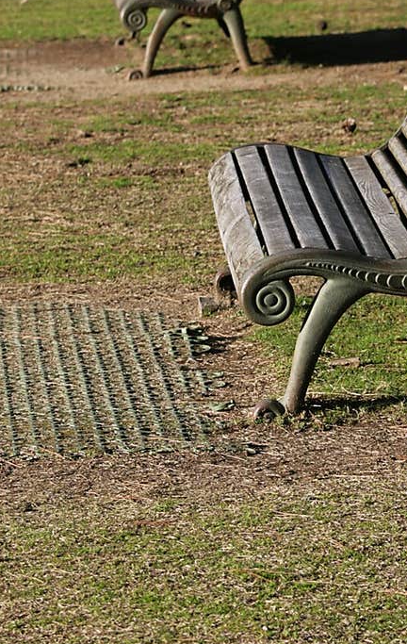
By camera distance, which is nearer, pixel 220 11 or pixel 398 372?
pixel 398 372

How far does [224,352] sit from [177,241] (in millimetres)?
1340

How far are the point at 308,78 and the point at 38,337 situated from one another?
15.2ft

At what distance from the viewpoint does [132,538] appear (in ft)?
14.6

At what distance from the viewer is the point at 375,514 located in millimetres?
4542

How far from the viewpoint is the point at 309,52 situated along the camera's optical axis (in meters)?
11.0

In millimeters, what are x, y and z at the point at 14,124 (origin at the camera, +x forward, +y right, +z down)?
(9402, -970, -1010)

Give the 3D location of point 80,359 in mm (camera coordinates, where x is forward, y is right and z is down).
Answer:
(5784, -385, 117)

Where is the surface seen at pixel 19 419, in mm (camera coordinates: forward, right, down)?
(5280, -525, 276)

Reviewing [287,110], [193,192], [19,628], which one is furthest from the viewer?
[287,110]

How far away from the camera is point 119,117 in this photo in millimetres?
9504

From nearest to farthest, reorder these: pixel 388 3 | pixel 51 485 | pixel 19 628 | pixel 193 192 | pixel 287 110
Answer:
1. pixel 19 628
2. pixel 51 485
3. pixel 193 192
4. pixel 287 110
5. pixel 388 3

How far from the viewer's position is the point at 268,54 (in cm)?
1084

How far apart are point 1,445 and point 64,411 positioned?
0.30 meters

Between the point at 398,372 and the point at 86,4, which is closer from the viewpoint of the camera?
the point at 398,372

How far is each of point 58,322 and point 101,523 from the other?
1701 mm

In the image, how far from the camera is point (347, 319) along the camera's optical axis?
20.1 feet

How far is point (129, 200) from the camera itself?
25.6 feet

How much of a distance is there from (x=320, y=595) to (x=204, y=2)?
6.48 meters

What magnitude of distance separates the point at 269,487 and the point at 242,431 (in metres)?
0.45

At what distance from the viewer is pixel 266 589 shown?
4149 millimetres

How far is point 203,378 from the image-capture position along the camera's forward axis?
5606 millimetres

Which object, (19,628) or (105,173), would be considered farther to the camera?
(105,173)
